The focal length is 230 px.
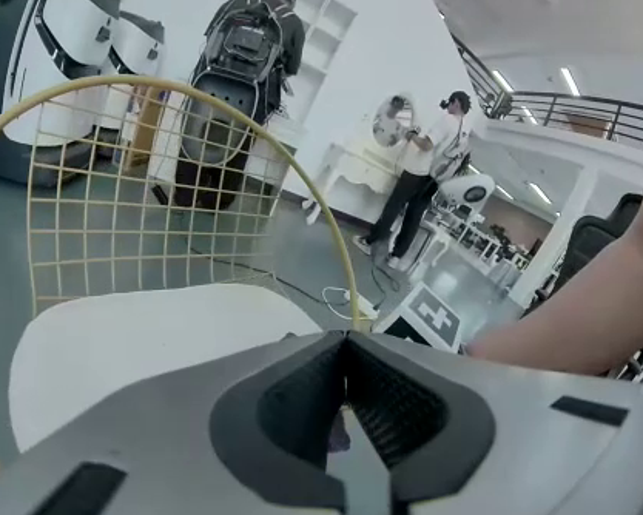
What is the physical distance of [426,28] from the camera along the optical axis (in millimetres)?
1483

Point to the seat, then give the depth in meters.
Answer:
[139, 344], 0.267 meters

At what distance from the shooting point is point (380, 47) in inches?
60.64

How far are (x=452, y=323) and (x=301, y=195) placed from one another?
2.159 metres

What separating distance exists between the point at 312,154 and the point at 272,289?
55.86 inches

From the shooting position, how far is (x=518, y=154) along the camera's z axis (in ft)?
10.868

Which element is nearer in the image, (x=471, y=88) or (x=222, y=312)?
(x=222, y=312)

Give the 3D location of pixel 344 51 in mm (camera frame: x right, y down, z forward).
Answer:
(171, -1750, 1511)

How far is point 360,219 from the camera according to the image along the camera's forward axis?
2436mm

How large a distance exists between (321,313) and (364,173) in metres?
1.296

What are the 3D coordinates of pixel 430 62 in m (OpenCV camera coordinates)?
(1.111, -1.967, 1.704)

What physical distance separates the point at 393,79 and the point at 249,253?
205.1 centimetres

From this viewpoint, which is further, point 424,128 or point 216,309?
point 424,128

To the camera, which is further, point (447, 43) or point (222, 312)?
point (447, 43)

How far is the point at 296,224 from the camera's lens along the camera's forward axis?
73.85 inches

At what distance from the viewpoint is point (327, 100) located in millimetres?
1751

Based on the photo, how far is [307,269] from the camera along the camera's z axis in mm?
1420

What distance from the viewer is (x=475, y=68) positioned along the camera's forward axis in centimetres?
297.5
